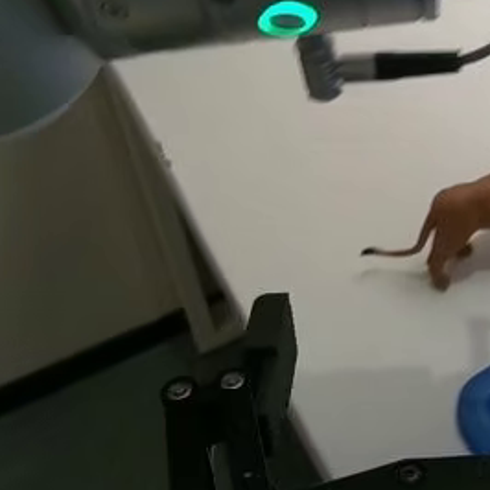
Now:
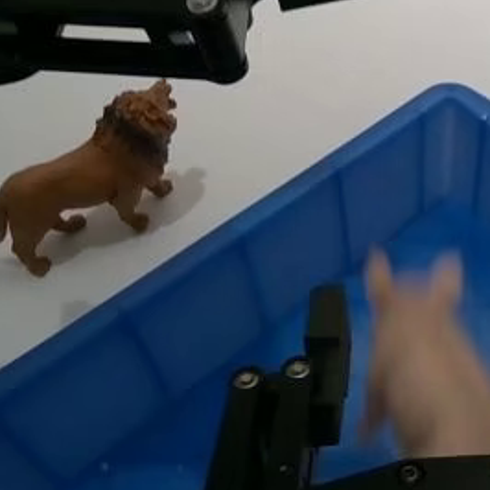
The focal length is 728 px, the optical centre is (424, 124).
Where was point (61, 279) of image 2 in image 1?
[462, 295]
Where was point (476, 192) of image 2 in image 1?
out of view
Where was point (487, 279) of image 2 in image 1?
out of view
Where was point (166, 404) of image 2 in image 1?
out of view
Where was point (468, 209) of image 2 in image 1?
out of view
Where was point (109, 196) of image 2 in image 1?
out of view
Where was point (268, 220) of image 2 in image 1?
out of view
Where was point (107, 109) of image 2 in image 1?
out of view
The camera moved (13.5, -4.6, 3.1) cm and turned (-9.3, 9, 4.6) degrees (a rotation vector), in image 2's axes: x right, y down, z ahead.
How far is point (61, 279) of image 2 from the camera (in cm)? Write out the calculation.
In image 1: (462, 295)
Lens distortion: small
Without the rotation = (462, 295) rotated by (9.3, -9, -4.6) degrees = (356, 175)
Disparity in x = 356 − 61 = 295 px
Pixels from centre = 356 − 424 = -68 px
Depth = (focal length × move right − pixels from centre × move ahead) ÷ disparity = (728 × 13.5 − (-68) × 3.1) ÷ 295 = (9828 − (-210.8)) ÷ 295 = 10038.8 ÷ 295 = 34.0 cm
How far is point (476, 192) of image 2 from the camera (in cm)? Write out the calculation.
In image 1: out of view, so can't triangulate
Estimated depth ≈ 34.7 cm
